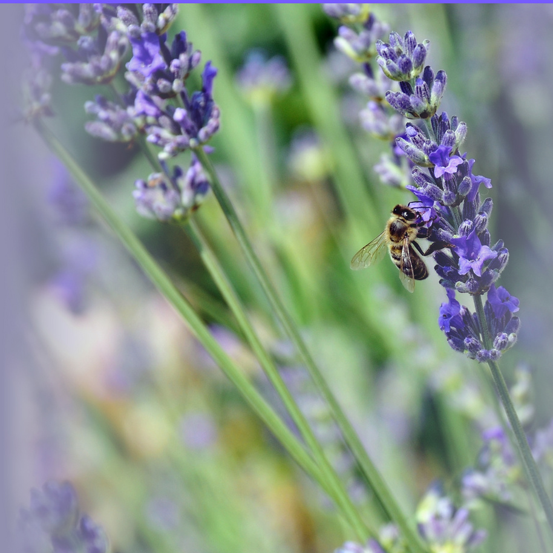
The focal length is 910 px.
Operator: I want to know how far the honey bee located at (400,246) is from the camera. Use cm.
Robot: 15.0 cm
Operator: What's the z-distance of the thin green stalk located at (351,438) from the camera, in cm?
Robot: 13.8 cm
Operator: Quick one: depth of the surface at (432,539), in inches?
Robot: 6.0 in
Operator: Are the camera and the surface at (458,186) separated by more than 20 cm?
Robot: No
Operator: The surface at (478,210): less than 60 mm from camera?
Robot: No
